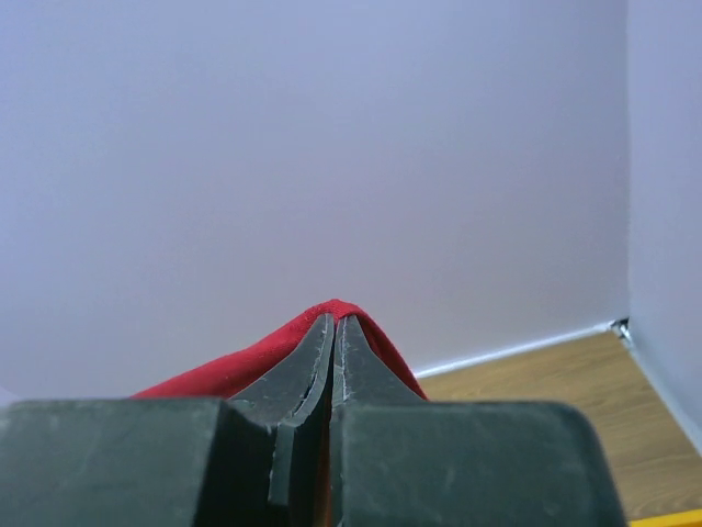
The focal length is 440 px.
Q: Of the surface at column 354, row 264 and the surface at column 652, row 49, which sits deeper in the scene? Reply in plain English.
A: Ranking the surface at column 354, row 264 and the surface at column 652, row 49 by depth, the farther comes out as the surface at column 354, row 264.
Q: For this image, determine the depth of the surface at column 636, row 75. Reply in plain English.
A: Judging by eye, the surface at column 636, row 75 is 52.5 centimeters from the camera.
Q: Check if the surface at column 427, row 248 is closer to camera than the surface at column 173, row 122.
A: Nope.
